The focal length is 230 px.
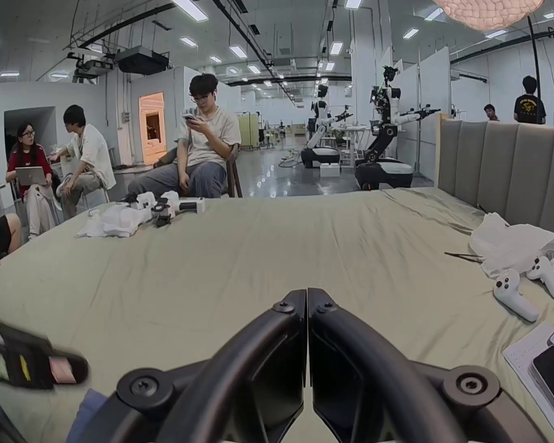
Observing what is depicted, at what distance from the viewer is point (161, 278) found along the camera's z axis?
53.2cm

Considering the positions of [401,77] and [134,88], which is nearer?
[401,77]

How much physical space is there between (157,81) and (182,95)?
1.128 meters

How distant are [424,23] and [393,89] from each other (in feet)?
19.917

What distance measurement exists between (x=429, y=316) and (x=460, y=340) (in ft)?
0.256

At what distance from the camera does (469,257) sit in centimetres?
44.8

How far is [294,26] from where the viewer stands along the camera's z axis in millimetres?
5648

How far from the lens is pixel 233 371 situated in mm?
58

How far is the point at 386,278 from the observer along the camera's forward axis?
1.513 ft

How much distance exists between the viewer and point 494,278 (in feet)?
1.167

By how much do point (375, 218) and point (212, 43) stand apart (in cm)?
830.0

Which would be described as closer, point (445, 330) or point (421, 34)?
point (445, 330)

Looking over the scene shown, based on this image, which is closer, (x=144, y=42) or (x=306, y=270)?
(x=306, y=270)

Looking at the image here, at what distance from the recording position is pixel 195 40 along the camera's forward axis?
19.080 ft

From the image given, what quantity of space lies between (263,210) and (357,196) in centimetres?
43.1

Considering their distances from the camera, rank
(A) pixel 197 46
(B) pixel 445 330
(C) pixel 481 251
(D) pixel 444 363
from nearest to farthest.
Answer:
(D) pixel 444 363
(B) pixel 445 330
(C) pixel 481 251
(A) pixel 197 46

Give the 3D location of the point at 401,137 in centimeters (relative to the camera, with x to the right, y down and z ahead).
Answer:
(222.1, -147.9, 354.7)

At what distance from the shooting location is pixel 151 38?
4951 millimetres

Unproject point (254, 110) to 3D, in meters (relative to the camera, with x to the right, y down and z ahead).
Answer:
(-0.862, -3.727, 7.294)

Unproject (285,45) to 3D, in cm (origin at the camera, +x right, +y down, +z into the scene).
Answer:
(8.5, -620.5, 662.5)

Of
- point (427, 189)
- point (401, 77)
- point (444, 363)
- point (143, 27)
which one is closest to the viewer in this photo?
point (444, 363)

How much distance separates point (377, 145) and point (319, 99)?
1923 millimetres

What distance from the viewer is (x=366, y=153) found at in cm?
255.5
